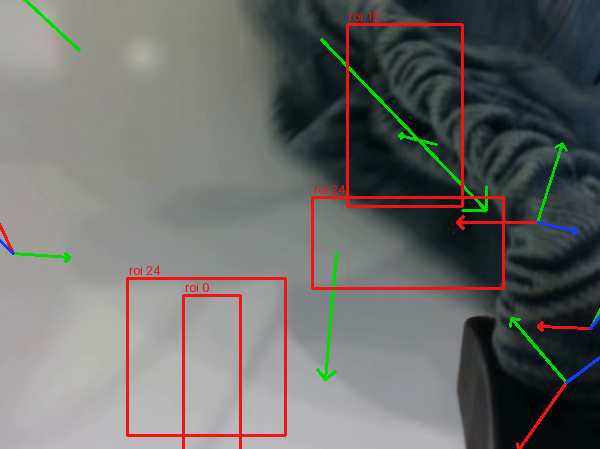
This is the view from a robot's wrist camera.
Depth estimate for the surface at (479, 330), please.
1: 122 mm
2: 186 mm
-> 1
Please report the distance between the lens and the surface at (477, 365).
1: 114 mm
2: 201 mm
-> 1
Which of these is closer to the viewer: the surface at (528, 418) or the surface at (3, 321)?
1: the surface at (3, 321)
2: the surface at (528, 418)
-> 2
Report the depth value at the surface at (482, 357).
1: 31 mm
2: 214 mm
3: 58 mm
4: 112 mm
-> 4
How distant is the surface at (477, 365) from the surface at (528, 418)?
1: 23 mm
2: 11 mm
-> 1
